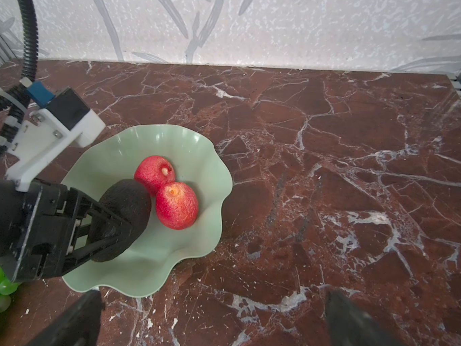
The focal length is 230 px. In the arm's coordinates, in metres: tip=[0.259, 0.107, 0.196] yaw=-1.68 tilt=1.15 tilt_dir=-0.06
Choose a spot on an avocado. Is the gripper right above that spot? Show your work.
Avocado: at (126, 196)
Spot straight below the gripper: (229, 342)
Offset right in the picture ≈ -0.107 m
Offset up in the picture ≈ 0.124 m
Picture right, in the arm's axes = (cos(yaw), sin(yaw)) = (cos(-1.68), sin(-1.68)) = (-0.109, -0.994)
Picture up, in the arm's axes = (-sin(yaw), cos(yaw)) = (0.994, -0.109)
Move = offset right · picture right + offset up · picture up = -0.107 · (-0.109, -0.994) + 0.124 · (0.994, -0.109) = (0.135, 0.093) m
Target = tip + move = (0.259, 0.107) + (0.135, 0.093) = (0.394, 0.200) m
Distance to move = √(0.135² + 0.093²) = 0.164 m
Lined up (within 0.02 m)? 0.164 ≥ 0.02, so no
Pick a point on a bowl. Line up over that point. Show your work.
Bowl: at (168, 142)
Spot straight below the gripper: (229, 342)
Offset right in the picture ≈ -0.076 m
Offset up in the picture ≈ 0.230 m
Picture right, in the arm's axes = (cos(yaw), sin(yaw)) = (cos(-1.68), sin(-1.68)) = (-0.109, -0.994)
Picture up, in the arm's axes = (-sin(yaw), cos(yaw)) = (0.994, -0.109)
Move = offset right · picture right + offset up · picture up = -0.076 · (-0.109, -0.994) + 0.230 · (0.994, -0.109) = (0.237, 0.050) m
Target = tip + move = (0.259, 0.107) + (0.237, 0.050) = (0.496, 0.157) m
Distance to move = √(0.237² + 0.050²) = 0.242 m
Lined up before moving (within 0.02 m)? 0.242 ≥ 0.02, so no
